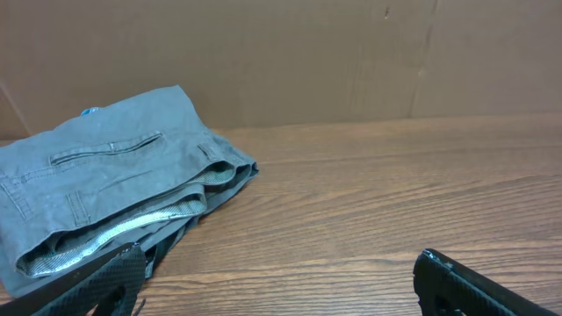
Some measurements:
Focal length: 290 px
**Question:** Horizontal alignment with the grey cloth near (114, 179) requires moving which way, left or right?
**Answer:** That's left.

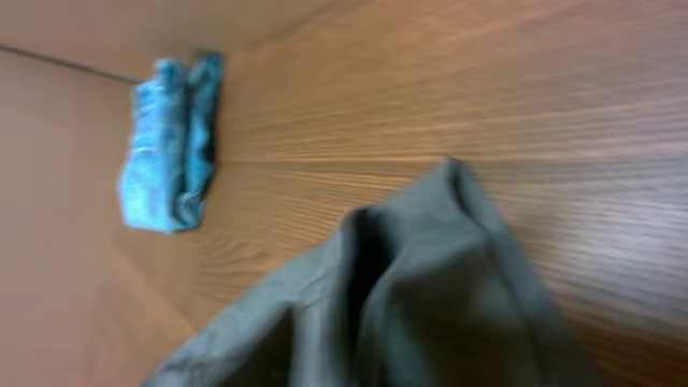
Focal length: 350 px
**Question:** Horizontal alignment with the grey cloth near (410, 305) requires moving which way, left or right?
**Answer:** That's right.

